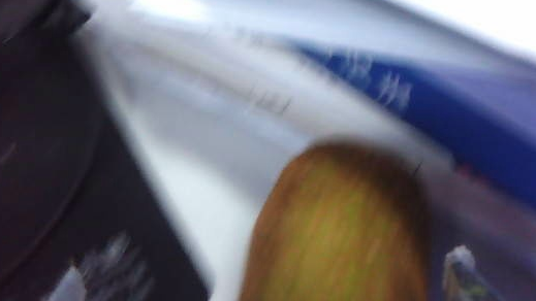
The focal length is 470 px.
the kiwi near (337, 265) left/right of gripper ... right
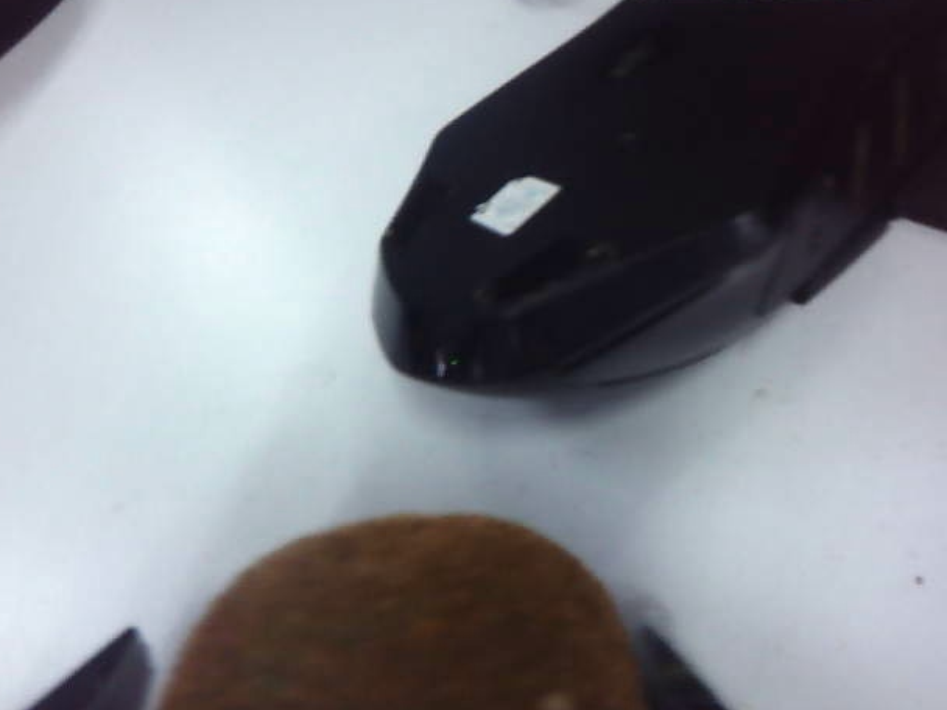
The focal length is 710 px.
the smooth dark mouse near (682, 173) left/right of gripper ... right
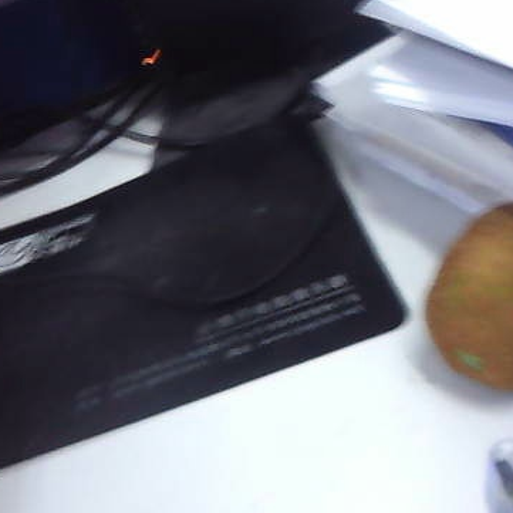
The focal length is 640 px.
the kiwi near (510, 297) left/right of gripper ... right
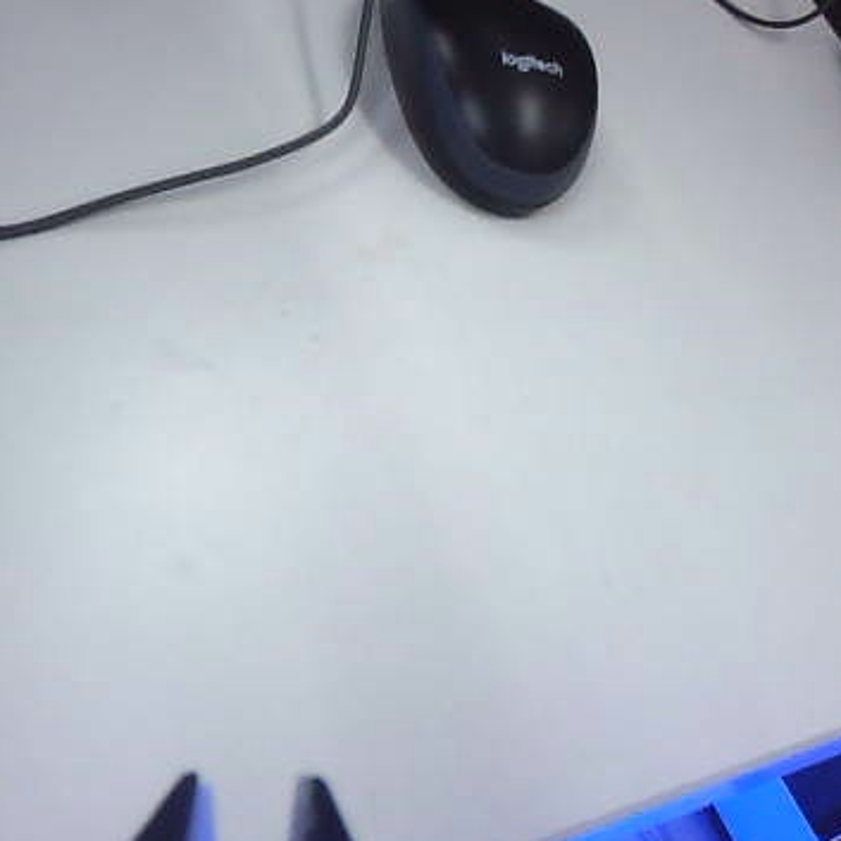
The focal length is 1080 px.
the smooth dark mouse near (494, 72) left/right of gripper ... right
